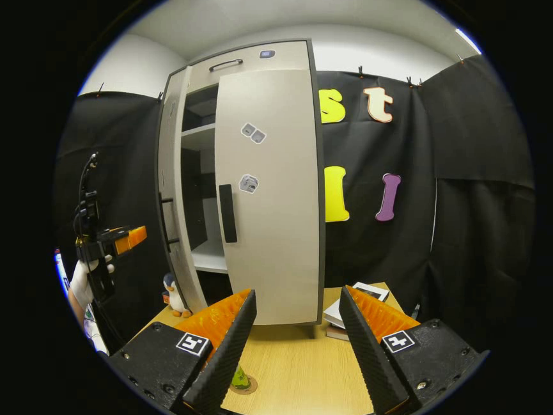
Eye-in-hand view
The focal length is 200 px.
(1) For this image, is the camera closer to the point at x=336, y=233 or not, when compared with the point at x=370, y=356? Reply YES or NO.
Solution: NO.
(2) Give me the depth of the point at x=424, y=146.
Solution: The depth is 0.808 meters.
(3) farther from camera: the point at x=264, y=206 than the point at x=449, y=249? Reply YES or NO.
Solution: NO.
(4) Which object lies further away from the lens, the point at x=236, y=271 or the point at x=136, y=226?
Solution: The point at x=136, y=226 is the more distant one.
